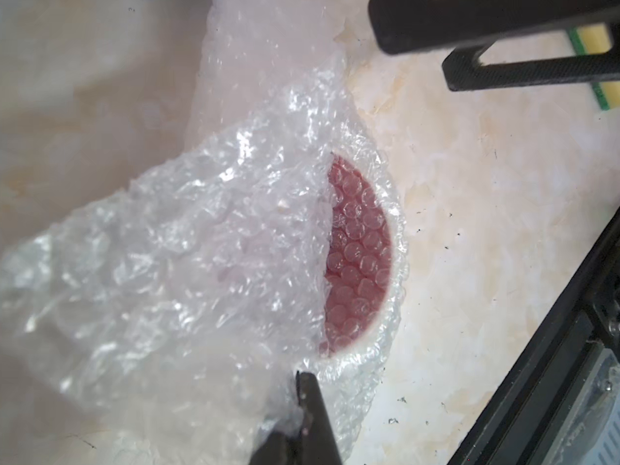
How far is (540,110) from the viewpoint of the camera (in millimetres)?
349

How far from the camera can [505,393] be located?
0.919 ft

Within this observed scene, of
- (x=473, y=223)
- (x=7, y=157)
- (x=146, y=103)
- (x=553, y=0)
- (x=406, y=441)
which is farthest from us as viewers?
(x=473, y=223)

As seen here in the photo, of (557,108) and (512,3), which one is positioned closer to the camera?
(512,3)

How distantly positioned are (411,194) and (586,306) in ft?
0.68

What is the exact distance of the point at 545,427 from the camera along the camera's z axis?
292 millimetres

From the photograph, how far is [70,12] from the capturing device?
0.17m

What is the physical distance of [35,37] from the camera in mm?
163

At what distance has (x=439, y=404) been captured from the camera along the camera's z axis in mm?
252

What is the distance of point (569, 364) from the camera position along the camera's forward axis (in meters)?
0.31

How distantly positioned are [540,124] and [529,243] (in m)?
0.12

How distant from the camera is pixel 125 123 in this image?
17.8cm

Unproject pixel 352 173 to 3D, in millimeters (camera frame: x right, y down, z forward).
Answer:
(17, -23, 137)

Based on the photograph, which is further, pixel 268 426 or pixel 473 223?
pixel 473 223

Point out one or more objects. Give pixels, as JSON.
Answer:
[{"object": "bubble wrap", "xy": [172, 262]}]

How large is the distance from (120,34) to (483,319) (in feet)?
1.05

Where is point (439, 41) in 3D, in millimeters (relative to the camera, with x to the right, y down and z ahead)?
(29, -41, 76)

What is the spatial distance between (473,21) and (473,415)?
272 mm
